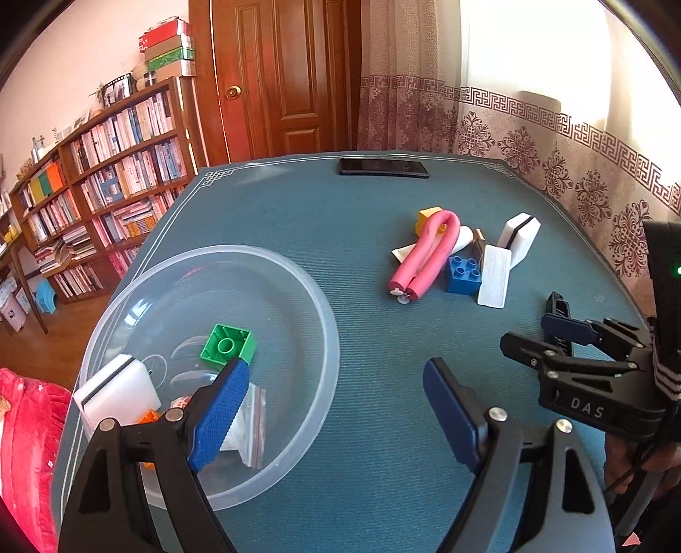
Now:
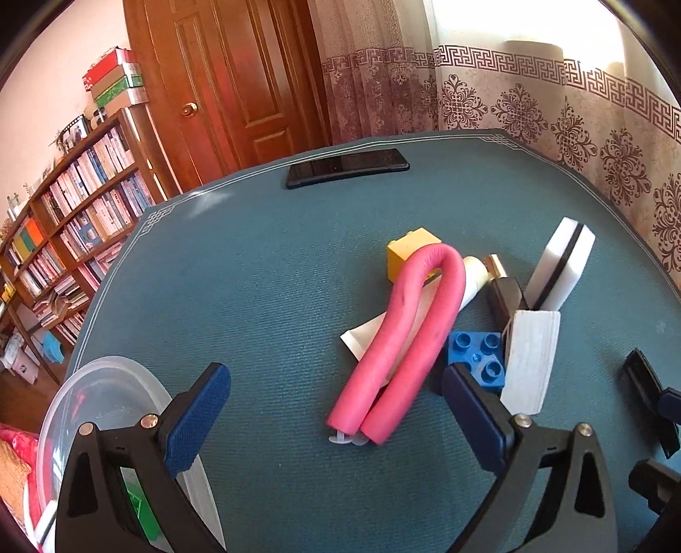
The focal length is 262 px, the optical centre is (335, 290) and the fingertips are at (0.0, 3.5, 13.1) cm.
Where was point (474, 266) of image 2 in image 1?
[465, 230]
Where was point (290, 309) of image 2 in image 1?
[353, 239]
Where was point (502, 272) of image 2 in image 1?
[481, 236]
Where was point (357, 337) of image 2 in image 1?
[400, 252]
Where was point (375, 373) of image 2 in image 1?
[413, 264]
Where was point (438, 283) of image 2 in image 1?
[445, 230]
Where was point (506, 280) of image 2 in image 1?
[483, 241]
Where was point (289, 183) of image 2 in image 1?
[342, 171]
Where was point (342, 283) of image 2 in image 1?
[387, 230]
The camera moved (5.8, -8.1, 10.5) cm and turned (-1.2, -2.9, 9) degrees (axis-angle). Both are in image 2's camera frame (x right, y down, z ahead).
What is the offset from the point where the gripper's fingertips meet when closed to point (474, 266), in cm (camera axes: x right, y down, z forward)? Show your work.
In image 1: (465, 230)
Lens distortion: too large to triangulate
Depth by eye: about 14.8 cm
Right of the camera: about 8.8 cm
Down from the camera: about -1.5 cm
Offset = (right, down, depth) - fingertips = (8.8, -1.5, 14.8) - (0.0, 3.5, 13.1) = (8.8, -5.0, 1.7) cm
Is that point where the fingertips would close? no
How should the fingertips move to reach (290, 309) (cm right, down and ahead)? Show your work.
In image 1: (353, 239)
Lens distortion: small
Corrected for the turn = (353, 239) rotated by (1.2, 2.9, -9) degrees = (358, 230)
Shift in y = 230 - 309 = -79 px
Pixels from centre = 230 - 290 = -60 px
Depth = (focal length * move down - pixels from centre * move ahead) / shift = (262 * (-8.1) - (-60) * 10.5) / (-79) = (-2122.2 - (-630)) / (-79) = -1492.2 / (-79) = 18.9 cm
Right of the camera = (x - centre x) * depth / focal length = (290 - 335) * 18.9 / 262 = -3.2 cm
Down from the camera = (y - centre y) * depth / focal length = (309 - 290) * 18.9 / 262 = 1.4 cm
Offset = (right, down, depth) - fingertips = (-3.2, 1.4, 18.9) - (0.0, 3.5, 13.1) = (-3.2, -2.1, 5.8) cm
Is that point where the fingertips would close? no
